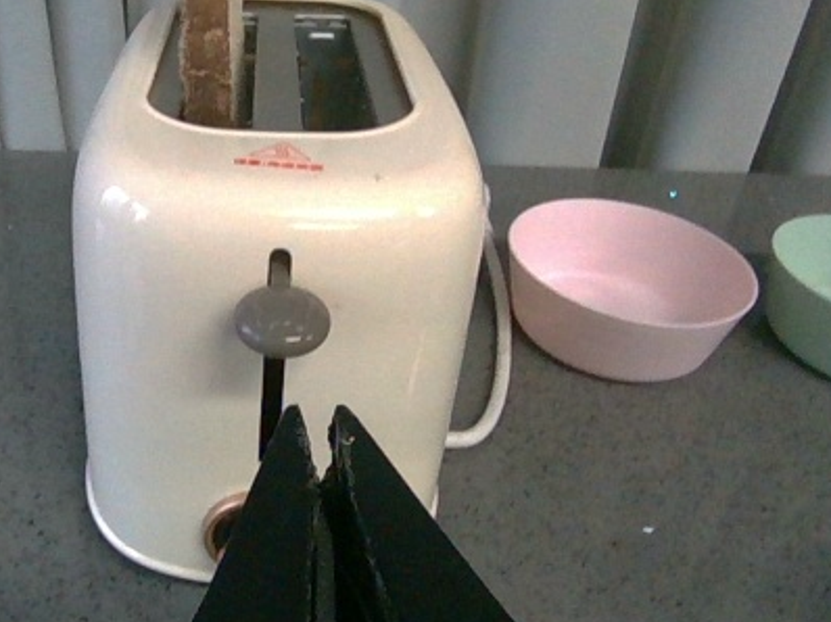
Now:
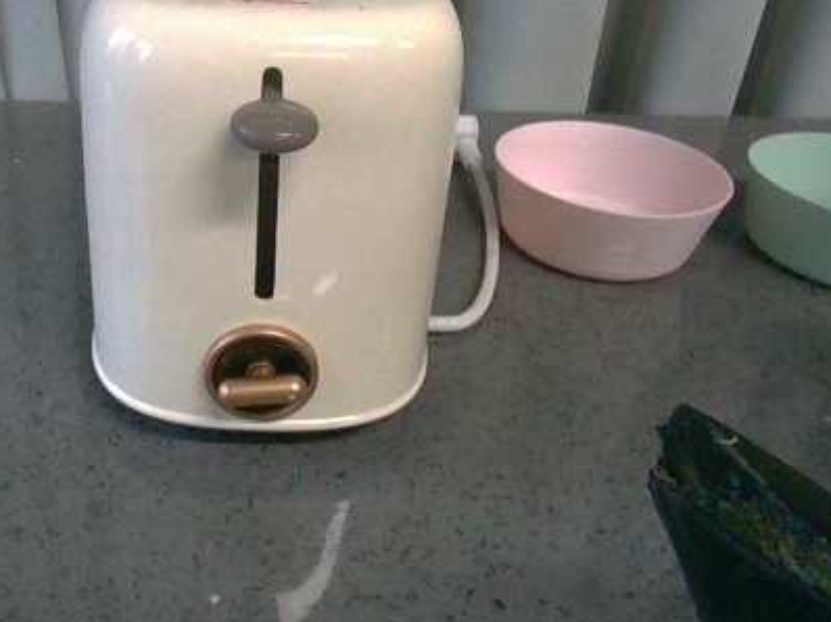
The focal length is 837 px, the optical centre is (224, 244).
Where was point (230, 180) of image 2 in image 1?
[233, 356]
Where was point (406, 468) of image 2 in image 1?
out of view
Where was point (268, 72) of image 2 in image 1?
[275, 252]
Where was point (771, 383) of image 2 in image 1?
[797, 511]
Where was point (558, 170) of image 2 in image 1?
[573, 251]
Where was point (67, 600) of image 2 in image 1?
out of view
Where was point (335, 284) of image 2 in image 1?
hidden
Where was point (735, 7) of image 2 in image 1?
[757, 64]
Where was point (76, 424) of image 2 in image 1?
[68, 563]
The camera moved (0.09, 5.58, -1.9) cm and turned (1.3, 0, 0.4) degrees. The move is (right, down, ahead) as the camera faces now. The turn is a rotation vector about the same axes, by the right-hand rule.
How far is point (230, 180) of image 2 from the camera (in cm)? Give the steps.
Same point in image 1: (233, 356)
Lens distortion: small
With the camera's turn undone = (233, 356) rotated by (-1.3, 0, -0.4) degrees = (234, 375)
Disparity in y = 375 - 180 = 195 px
Pixels from centre = 375 - 244 = 131 px
Depth = (focal length * move down - pixels from centre * move ahead) / disparity = (837 * 5.58 - 131 * (-1.9)) / 195 = (4670.46 - (-248.9)) / 195 = 4919.36 / 195 = 25.2 cm
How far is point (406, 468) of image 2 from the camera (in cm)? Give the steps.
Same point in image 1: out of view, so can't triangulate
Estimated depth ≈ 30.6 cm
